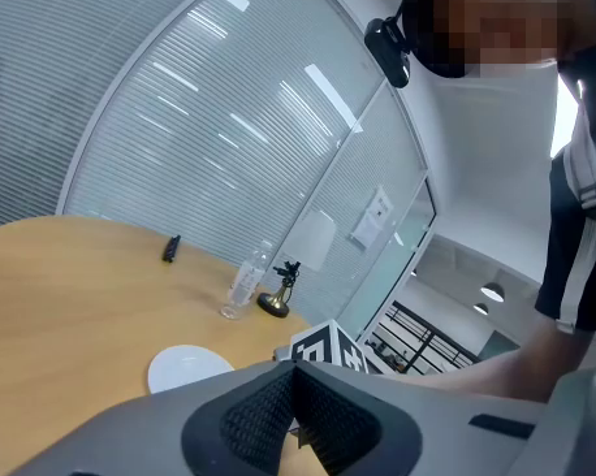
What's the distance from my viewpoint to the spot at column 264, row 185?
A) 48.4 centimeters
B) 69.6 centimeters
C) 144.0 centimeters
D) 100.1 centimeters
D
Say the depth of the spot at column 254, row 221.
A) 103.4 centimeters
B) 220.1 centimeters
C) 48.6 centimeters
A
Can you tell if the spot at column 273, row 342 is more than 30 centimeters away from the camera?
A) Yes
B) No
A
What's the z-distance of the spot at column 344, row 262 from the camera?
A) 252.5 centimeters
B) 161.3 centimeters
B
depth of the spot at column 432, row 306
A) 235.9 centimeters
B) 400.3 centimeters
B
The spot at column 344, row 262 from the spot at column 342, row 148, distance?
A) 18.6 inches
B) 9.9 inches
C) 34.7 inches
C
